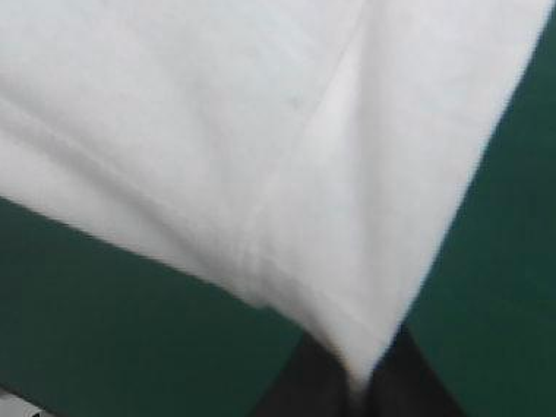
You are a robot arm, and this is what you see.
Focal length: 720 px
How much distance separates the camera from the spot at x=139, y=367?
233 mm
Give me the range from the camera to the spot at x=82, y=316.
233 mm
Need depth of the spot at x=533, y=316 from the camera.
185 mm
